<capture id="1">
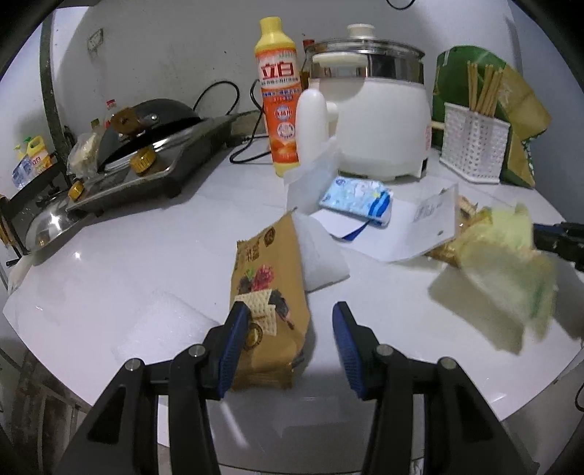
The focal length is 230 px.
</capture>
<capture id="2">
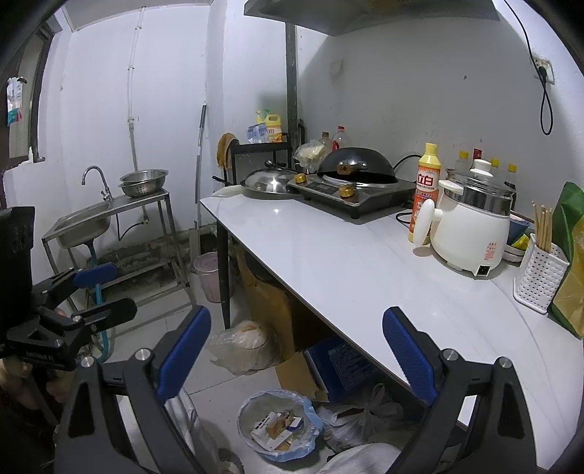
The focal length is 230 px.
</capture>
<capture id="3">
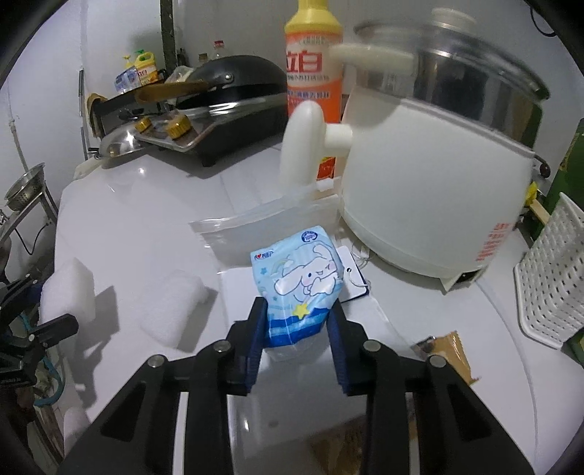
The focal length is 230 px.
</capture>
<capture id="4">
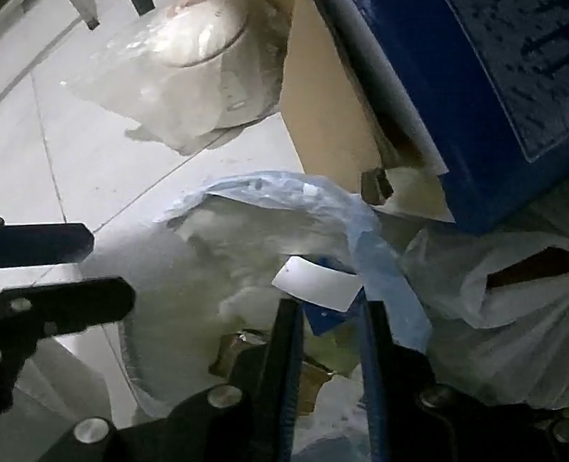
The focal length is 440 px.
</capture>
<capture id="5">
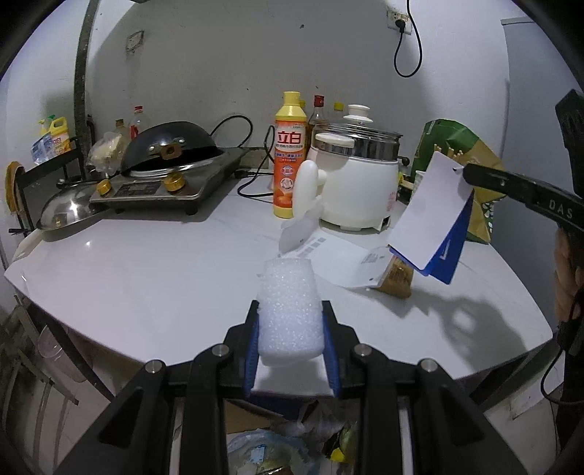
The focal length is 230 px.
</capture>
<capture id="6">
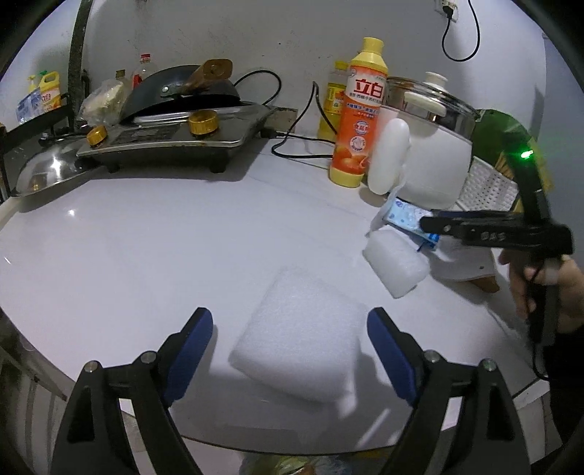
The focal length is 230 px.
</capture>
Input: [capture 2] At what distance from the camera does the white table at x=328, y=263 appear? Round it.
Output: 42 cm.
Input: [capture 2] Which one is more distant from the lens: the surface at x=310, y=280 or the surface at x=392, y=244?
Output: The surface at x=392, y=244.
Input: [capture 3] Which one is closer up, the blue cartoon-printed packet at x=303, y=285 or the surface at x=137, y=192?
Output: The blue cartoon-printed packet at x=303, y=285.
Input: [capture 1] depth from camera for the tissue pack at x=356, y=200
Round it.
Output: 21 cm.
